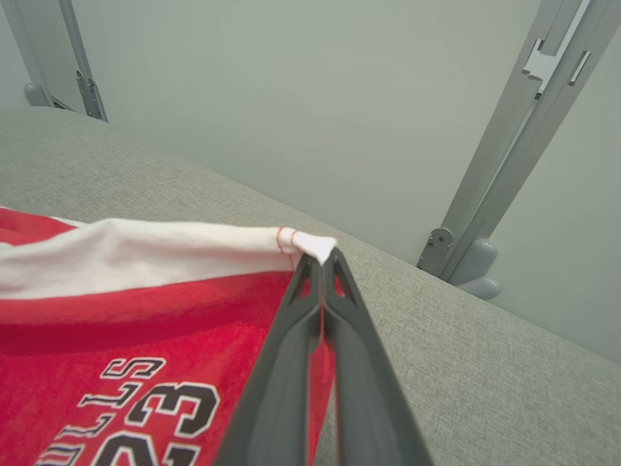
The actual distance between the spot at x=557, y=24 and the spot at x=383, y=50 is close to seven inches.
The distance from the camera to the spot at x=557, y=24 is eleven inches.
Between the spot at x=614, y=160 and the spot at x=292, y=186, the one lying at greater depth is the spot at x=292, y=186.
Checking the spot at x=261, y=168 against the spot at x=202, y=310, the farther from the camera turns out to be the spot at x=261, y=168.
